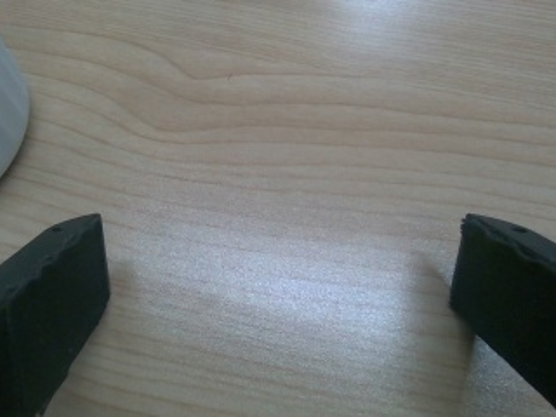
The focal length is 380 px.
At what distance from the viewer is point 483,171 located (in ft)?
0.401

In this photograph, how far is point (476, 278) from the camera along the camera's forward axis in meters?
0.083

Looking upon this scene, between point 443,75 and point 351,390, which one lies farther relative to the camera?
point 443,75

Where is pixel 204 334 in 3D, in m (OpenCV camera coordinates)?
(-0.019, 0.032, 0.093)

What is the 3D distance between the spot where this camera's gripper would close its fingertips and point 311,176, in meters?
0.022

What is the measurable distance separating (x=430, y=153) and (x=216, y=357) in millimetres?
89

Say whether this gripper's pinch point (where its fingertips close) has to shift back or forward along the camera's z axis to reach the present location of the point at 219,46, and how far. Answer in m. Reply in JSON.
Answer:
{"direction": "forward", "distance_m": 0.027}

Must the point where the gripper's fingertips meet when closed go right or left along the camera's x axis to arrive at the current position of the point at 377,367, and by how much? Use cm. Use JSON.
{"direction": "right", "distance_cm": 2.5}

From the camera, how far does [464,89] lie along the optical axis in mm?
138

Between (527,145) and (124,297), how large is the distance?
0.433 feet

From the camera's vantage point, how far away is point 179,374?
0.291ft

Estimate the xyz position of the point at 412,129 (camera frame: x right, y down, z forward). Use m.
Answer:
(0.044, -0.026, 0.128)

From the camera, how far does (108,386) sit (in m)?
0.086

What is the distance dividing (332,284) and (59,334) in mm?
66

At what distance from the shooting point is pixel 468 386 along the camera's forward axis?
0.093 m

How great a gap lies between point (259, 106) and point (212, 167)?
2.9 cm

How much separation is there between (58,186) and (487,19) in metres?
0.170

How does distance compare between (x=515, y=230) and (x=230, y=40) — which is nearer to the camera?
(x=515, y=230)

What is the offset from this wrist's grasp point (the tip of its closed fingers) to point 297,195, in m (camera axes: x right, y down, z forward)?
(0.007, -0.012, 0.001)

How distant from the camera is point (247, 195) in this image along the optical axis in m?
0.112

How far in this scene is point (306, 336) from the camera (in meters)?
0.095

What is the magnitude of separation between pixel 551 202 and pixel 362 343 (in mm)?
73

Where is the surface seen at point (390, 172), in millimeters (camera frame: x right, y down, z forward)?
(34, -11, 119)

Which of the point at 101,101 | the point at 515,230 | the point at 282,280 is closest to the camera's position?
the point at 515,230

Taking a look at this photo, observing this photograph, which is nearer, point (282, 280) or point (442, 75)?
point (282, 280)

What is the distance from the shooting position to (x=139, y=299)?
0.313ft

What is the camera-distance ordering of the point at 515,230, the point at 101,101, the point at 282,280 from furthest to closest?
the point at 101,101, the point at 282,280, the point at 515,230
